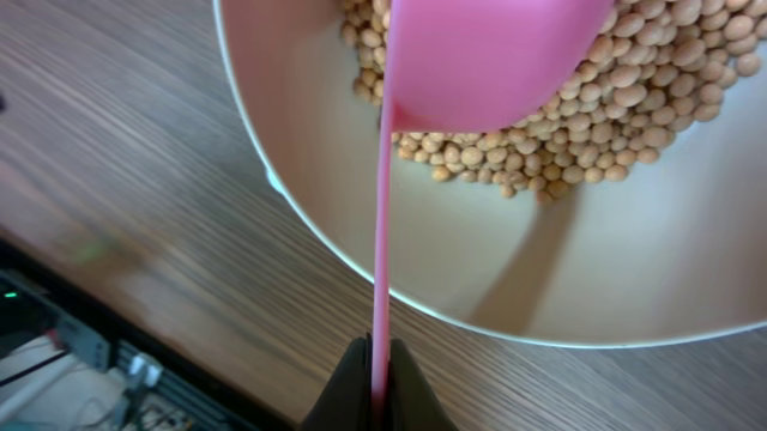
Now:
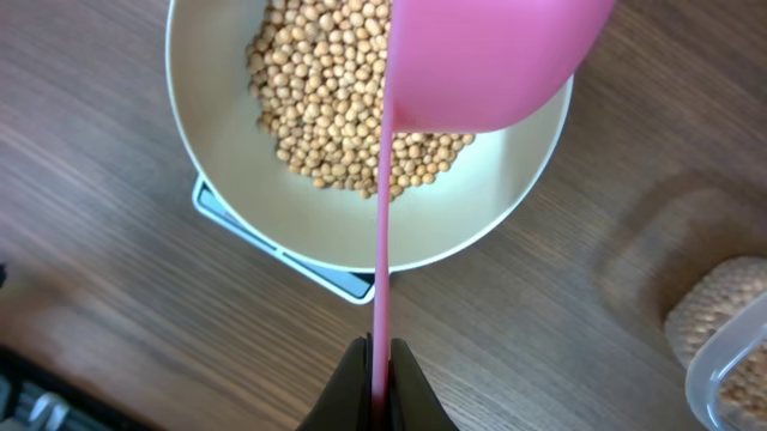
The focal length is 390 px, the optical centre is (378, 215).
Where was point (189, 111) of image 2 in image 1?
[257, 85]
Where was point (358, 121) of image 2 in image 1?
hidden
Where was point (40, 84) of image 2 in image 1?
[86, 29]
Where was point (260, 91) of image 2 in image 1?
[359, 37]
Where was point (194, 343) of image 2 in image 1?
[276, 323]
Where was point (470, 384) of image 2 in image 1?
[603, 407]
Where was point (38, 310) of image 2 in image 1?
[124, 275]
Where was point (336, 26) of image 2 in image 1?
out of view
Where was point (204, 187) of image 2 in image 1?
hidden
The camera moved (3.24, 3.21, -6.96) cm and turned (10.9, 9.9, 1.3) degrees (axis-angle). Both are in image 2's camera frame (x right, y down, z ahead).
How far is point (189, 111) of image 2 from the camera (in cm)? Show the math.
Same point in image 1: (257, 85)
Lens distortion: small
Without the rotation = (257, 85) rotated by (-10.9, -9.9, -1.3) degrees = (183, 161)
Disparity in y = 161 - 111 = 50 px
Pixels from centre = 161 - 215 = -54 px
Depth = (focal length * move down - pixels from centre * move ahead) / disparity = (390 * 3.21 - (-54) * (-6.96)) / 50 = (1251.9 - 375.84) / 50 = 876.06 / 50 = 17.5 cm
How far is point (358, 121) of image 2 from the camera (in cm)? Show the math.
Same point in image 1: hidden, so can't triangulate
Depth: about 20.9 cm
